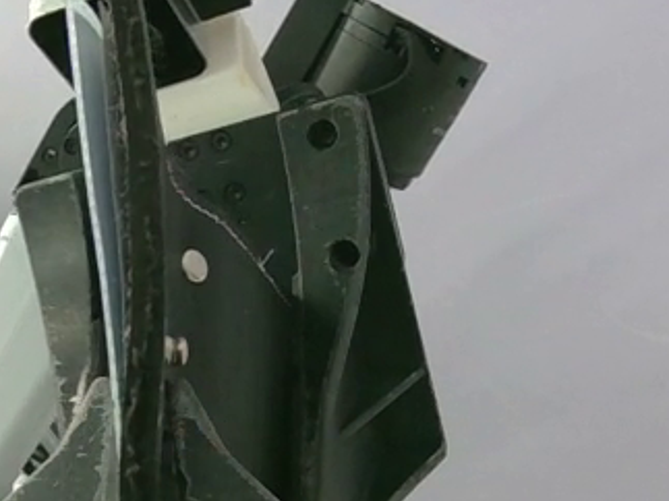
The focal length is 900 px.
- When you look at this picture and think about how far things are from the camera, which would you say is nearer, point (375, 110) or point (462, 282)?
- point (375, 110)
- Any idea how far point (462, 282) is from point (375, 110) in centimetres? A rough figure will do. Say it as you would aloud.
- thirty-seven centimetres
- Camera-wise, point (282, 69) or point (525, 187), which is closer?
- point (282, 69)
- distance camera point (630, 435)
Measure in centimetres. A rough figure will do. Say it as you would aloud.
- sixty-seven centimetres
- Could you estimate how far point (647, 210) is from the camera in centimetres? A rough figure will do. Say it as you would aloud.
- sixty-four centimetres
- What's the distance from my viewpoint to point (46, 110) in centimetres? A rough figure will do. Say it as you would aloud.
- seventy centimetres
